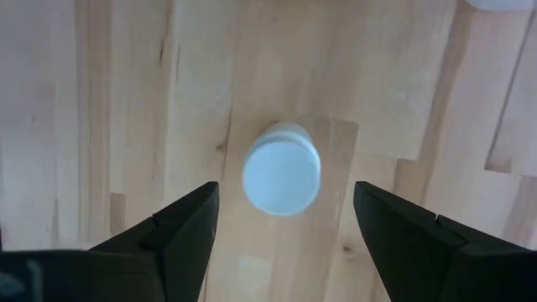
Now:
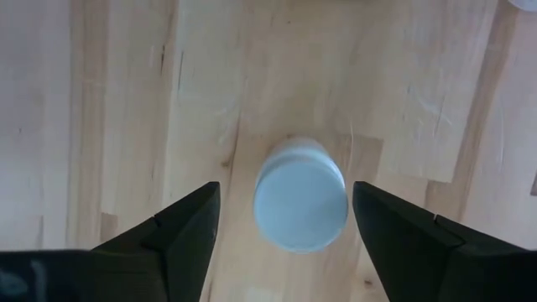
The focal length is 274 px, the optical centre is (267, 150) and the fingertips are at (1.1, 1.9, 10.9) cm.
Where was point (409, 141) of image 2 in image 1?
[380, 125]
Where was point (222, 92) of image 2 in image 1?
[216, 83]
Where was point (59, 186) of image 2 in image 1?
[70, 171]
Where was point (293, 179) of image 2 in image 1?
[276, 156]
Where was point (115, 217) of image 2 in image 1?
[123, 196]
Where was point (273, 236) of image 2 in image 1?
[260, 203]
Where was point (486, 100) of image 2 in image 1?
[447, 88]
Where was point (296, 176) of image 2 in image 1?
[278, 154]
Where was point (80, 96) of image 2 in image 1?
[86, 89]
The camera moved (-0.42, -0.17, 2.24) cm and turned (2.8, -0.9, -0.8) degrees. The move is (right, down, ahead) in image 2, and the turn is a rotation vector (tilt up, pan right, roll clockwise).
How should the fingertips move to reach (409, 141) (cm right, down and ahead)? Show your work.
In image 1: (380, 125)
Lens distortion: small
Corrected for the turn = (380, 125) rotated by (-2.8, 0.9, 0.8) degrees = (385, 140)
Parallax in x = 385 − 409 = -24 px
Pixels from centre = 385 − 267 = 118 px
Depth = (focal length × move right − pixels from centre × move ahead) / parallax = (274 × (-0.42) − 118 × 2.24) / (-24) = (-115.08 − 264.32) / (-24) = -379.4 / (-24) = 15.8 cm
Right of the camera = (x − centre x) × depth / focal length = (409 − 267) × 15.8 / 274 = 8.2 cm
Down from the camera = (y − centre y) × depth / focal length = (141 − 150) × 15.8 / 274 = -0.5 cm
From the fingertips = (right, down, depth) − fingertips = (8.2, -0.5, 15.8) − (1.1, 1.9, 10.9) = (7.1, -2.4, 4.9) cm
Between the fingers? no
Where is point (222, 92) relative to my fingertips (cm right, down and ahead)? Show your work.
In image 1: (216, 83)
Lens distortion: small
Corrected for the turn = (216, 83) rotated by (-2.8, 0.9, 0.8) degrees = (222, 97)
Parallax in y = 97 − 92 = 5 px, too small to triangulate
Estimated depth ≈ 16.7 cm
Right of the camera = (x − centre x) × depth / focal length = (222 − 267) × 16.7 / 274 = -2.7 cm
Down from the camera = (y − centre y) × depth / focal length = (92 − 150) × 16.7 / 274 = -3.5 cm
From the fingertips = (right, down, depth) − fingertips = (-2.7, -3.5, 16.7) − (1.1, 1.9, 10.9) = (-3.8, -5.4, 5.8) cm
Between the fingers? no
